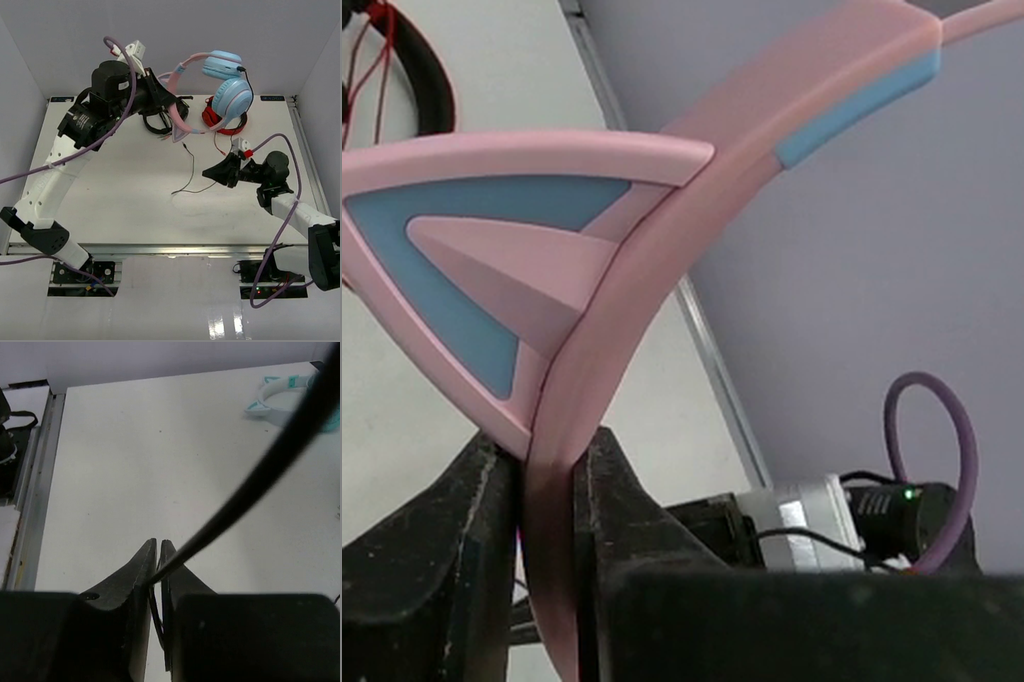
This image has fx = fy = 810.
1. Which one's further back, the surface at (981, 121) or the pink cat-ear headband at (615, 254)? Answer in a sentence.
That would be the surface at (981, 121).
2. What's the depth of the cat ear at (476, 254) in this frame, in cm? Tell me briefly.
10.7 cm from the camera.
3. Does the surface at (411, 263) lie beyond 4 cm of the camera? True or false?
True.
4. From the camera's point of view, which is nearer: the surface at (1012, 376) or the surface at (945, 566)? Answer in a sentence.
That would be the surface at (945, 566).
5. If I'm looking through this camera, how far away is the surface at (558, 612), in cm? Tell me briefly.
About 13.5 cm from the camera.
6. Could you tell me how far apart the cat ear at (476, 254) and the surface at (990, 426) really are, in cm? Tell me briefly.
Somewhere around 69.8 cm.
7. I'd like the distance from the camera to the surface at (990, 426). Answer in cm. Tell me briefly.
Roughly 73.6 cm.
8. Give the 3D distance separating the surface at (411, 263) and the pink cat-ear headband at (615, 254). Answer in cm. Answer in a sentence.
That's roughly 2.8 cm.
